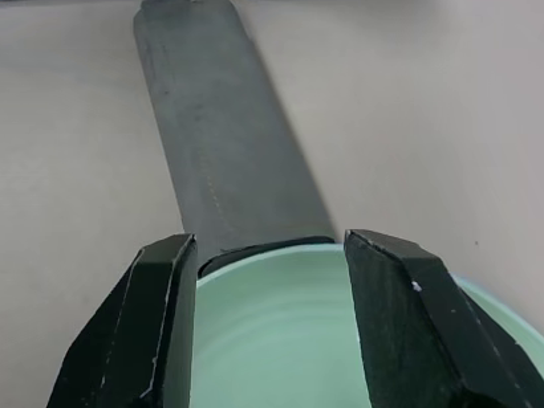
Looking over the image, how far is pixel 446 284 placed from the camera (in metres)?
0.077

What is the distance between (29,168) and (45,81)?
0.162 ft

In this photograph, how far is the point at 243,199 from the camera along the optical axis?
19.0cm

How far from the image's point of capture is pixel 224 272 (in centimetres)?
17.1

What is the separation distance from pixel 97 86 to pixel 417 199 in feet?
0.502

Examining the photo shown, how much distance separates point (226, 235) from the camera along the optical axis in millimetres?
180

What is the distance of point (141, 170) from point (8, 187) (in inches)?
2.13

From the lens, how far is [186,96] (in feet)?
0.695

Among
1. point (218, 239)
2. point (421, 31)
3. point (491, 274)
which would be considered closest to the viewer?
point (218, 239)

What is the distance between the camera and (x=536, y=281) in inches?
8.95

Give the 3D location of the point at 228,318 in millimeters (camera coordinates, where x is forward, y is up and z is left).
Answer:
(179, -39, 15)

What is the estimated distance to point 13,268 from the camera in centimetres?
18.3

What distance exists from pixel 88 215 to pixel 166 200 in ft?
0.105

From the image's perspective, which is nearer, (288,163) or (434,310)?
(434,310)

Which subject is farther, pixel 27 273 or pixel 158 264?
pixel 27 273

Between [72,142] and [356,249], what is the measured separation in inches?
6.15

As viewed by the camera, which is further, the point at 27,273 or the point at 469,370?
the point at 27,273

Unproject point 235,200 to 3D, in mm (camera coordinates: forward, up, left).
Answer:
(189, 1, 13)

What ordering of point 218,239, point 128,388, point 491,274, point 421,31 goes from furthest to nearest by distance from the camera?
point 421,31 → point 491,274 → point 218,239 → point 128,388

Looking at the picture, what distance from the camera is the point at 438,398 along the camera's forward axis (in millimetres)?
67

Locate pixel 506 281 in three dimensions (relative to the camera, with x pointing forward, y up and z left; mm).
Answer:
(224, -32, -95)

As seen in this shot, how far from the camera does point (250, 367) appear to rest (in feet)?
0.583
